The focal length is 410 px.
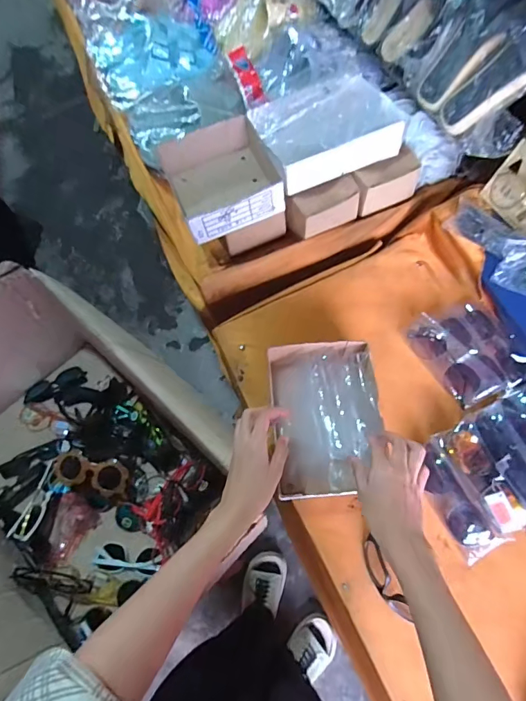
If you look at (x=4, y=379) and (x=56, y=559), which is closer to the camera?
(x=56, y=559)

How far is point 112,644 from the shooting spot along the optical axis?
1.042 ft

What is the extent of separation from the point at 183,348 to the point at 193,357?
5.1 centimetres

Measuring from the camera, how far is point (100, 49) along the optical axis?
94.9 centimetres

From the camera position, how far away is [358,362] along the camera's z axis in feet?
1.923

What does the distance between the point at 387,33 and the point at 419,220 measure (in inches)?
13.46

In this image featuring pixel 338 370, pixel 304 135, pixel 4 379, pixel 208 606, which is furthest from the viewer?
pixel 208 606

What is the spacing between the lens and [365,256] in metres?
0.738

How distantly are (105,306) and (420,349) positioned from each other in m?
1.210

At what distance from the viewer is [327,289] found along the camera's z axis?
0.698 meters

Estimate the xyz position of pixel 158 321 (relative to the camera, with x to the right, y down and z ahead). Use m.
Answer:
(-0.377, -0.103, 1.478)

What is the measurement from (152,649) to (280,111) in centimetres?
74.0

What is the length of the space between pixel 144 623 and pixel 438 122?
79.4cm

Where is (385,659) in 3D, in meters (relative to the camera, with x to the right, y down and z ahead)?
(0.143, 0.363, 0.481)

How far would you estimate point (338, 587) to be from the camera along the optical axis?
52.0 centimetres

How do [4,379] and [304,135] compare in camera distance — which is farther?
[4,379]

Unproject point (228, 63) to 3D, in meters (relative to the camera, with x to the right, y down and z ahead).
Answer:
(-0.078, -0.638, 0.914)

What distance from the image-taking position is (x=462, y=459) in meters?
0.581

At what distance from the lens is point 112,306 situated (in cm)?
151.4

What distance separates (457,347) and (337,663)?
92.0cm

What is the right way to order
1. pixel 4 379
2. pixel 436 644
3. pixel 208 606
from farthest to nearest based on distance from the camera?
pixel 208 606 > pixel 4 379 > pixel 436 644

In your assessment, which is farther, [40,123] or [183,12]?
[40,123]

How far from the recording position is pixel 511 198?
0.639 metres
